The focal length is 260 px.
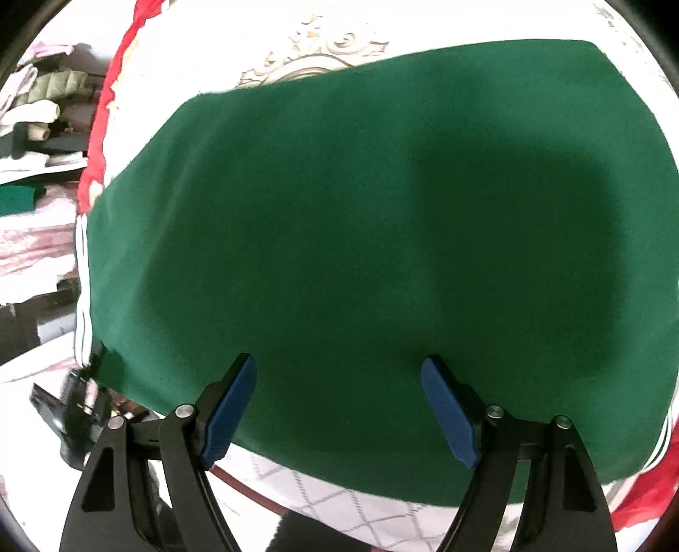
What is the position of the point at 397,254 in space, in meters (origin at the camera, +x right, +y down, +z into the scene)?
(0.028, -0.015, 0.116)

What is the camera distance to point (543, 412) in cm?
8.9

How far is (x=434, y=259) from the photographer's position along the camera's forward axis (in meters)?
0.111

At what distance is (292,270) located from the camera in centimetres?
13.0

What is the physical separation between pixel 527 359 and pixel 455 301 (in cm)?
4.8

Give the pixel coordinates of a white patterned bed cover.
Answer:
[323,47]

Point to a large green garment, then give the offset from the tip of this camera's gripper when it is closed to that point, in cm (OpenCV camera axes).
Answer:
(361, 238), offset (1.0, -5.9, -0.8)

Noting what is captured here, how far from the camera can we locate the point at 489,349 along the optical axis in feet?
0.333

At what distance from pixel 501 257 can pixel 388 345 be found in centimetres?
6.7

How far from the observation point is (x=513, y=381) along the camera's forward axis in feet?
0.317

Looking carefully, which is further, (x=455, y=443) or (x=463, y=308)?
(x=463, y=308)

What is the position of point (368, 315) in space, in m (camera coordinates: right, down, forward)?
(0.014, 0.013, 0.118)

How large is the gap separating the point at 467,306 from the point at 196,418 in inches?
4.56

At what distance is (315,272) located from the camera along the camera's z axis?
0.126m

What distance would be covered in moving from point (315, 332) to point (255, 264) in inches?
1.96

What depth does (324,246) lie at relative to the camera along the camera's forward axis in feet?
0.413

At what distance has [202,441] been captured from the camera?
0.061 metres
